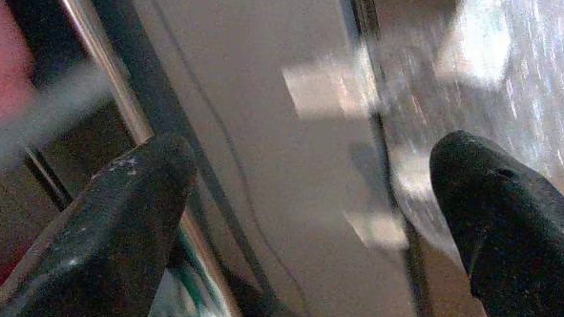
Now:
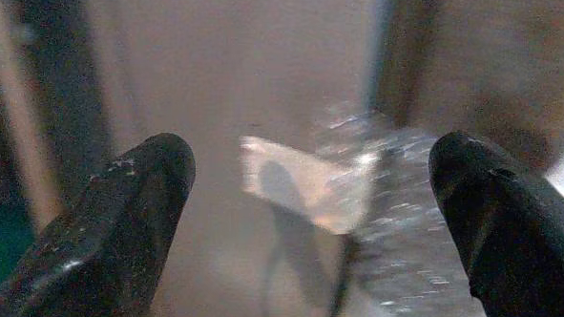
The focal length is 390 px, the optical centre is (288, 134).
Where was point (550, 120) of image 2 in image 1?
[405, 3]
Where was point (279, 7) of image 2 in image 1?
[237, 5]
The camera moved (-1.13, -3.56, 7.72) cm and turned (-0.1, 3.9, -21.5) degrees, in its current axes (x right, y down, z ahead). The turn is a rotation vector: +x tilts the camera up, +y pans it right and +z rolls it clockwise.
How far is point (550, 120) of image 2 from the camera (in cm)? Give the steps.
Match in image 1: (405, 3)
Lens distortion: small
Corrected for the turn = (405, 3) rotated by (0.1, -3.9, 21.5) degrees = (416, 51)
Parallax in x = 416 − 550 = -134 px
Pixels from centre = 416 − 288 = 128 px
Depth = (focal length × move right − pixels from centre × move ahead) ÷ parallax = (390 × (-1.13) − 128 × 7.72) ÷ (-134) = (-440.7 − 988.16) ÷ (-134) = -1428.86 ÷ (-134) = 10.7 cm
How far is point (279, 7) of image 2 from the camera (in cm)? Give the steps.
Match in image 1: (237, 5)
Lens distortion: small
Corrected for the turn = (237, 5) rotated by (0.1, -3.9, 21.5) degrees = (262, -11)
Parallax in y = -11 − 7 = -18 px
Pixels from centre = -11 − 134 = -145 px
Depth = (focal length × move down − pixels from centre × move ahead) ÷ parallax = (390 × (-3.56) − (-145) × 7.72) ÷ (-18) = (-1388.4 − (-1119.4)) ÷ (-18) = -269 ÷ (-18) = 14.9 cm
